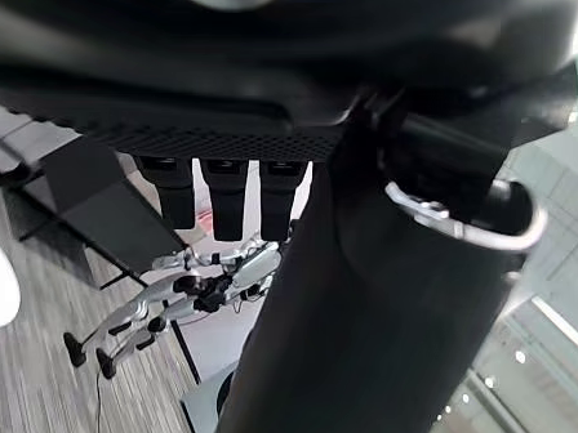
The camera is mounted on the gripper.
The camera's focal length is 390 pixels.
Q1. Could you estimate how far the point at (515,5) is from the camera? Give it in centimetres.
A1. approx. 4.9 cm

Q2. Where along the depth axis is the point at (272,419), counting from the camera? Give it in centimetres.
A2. approx. 7.9 cm

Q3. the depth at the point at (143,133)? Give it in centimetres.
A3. approx. 7.7 cm

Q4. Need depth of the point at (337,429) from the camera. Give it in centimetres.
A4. approx. 7.6 cm

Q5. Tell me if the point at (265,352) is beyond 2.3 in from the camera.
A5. yes

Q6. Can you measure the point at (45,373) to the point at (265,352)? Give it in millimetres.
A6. approx. 1624 mm

